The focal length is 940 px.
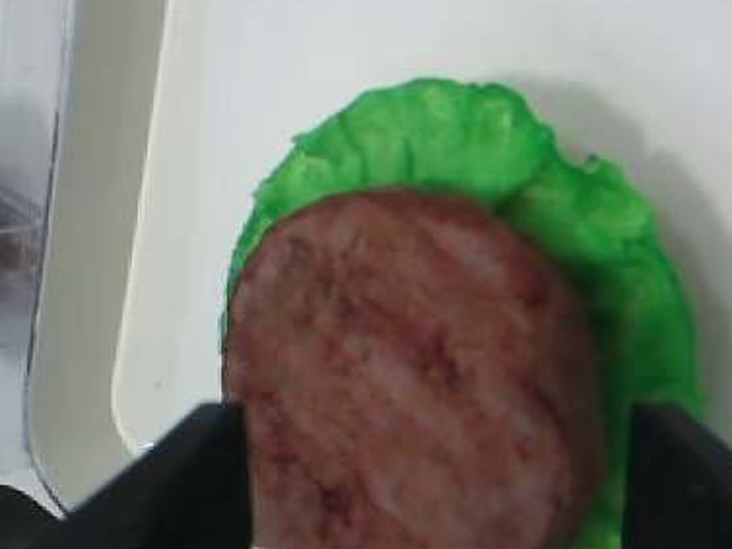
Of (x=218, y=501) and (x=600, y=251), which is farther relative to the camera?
(x=600, y=251)

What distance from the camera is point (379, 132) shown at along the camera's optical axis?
20.5cm

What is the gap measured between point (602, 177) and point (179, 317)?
0.156 m

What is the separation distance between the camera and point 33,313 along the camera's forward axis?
293 mm

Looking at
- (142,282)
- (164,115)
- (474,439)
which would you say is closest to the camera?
(474,439)

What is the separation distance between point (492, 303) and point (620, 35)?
0.217 ft

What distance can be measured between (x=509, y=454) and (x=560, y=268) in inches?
1.49

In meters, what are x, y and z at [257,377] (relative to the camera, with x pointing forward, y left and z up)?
(0.186, 0.021, -0.020)

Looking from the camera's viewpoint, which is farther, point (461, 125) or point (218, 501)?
point (461, 125)

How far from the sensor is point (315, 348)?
0.581 ft

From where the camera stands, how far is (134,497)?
94 mm

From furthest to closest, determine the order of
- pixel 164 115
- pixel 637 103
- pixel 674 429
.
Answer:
1. pixel 164 115
2. pixel 637 103
3. pixel 674 429

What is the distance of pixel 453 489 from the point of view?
0.546 ft

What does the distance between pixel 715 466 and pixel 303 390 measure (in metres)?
0.097

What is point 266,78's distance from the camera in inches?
9.85

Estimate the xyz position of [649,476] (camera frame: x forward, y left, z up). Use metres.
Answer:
(0.106, -0.032, -0.023)

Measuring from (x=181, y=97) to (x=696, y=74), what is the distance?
148mm

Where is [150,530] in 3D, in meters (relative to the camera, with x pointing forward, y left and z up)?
(0.088, 0.019, -0.023)

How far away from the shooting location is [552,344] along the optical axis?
6.40 inches

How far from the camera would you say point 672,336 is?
171 millimetres

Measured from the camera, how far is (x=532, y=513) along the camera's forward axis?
162 mm

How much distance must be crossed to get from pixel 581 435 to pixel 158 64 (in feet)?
0.562

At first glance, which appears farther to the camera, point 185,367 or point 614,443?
point 185,367
